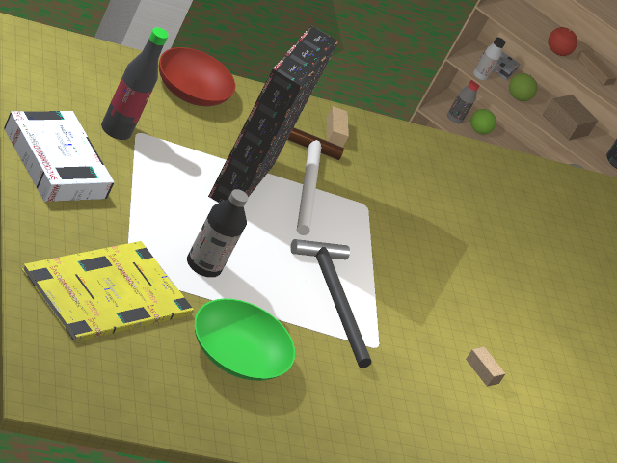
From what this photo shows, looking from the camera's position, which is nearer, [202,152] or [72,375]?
[72,375]

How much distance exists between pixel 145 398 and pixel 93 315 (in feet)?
0.571

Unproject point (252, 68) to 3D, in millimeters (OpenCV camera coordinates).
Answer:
(-160, -463, 5557)

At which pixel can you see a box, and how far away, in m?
(485, 367), 3.507 m

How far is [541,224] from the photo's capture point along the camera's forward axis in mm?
3972

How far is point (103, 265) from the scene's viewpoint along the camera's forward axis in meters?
3.305

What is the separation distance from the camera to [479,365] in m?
3.517

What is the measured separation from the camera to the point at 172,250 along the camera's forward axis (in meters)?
3.429

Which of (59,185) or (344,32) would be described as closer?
(59,185)

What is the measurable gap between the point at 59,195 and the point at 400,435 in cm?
71.9

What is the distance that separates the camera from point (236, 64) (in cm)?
554.0

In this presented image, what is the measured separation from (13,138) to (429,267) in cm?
82.3

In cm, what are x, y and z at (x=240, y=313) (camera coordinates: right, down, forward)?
(-11.6, 14.1, 334.3)

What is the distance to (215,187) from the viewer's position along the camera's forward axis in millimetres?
3569

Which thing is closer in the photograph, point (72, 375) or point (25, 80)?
point (72, 375)

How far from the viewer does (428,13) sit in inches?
244.03

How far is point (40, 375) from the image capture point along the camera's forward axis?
3.072 metres

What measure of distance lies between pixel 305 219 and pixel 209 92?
0.380 metres
